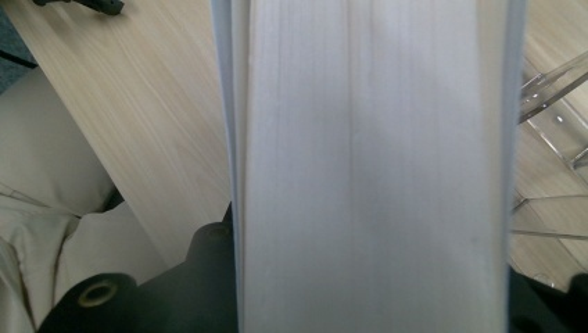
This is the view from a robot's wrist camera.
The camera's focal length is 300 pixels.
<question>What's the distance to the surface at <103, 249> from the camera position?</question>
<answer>The depth is 14.2 inches.</answer>
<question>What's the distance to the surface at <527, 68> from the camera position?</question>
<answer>The depth is 11.6 inches.</answer>
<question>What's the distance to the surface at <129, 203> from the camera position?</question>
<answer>The depth is 11.6 inches.</answer>
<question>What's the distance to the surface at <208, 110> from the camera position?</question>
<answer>The depth is 12.0 inches.</answer>
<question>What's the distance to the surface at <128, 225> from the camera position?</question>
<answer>The depth is 14.9 inches.</answer>
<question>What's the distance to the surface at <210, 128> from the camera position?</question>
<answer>The depth is 11.9 inches.</answer>
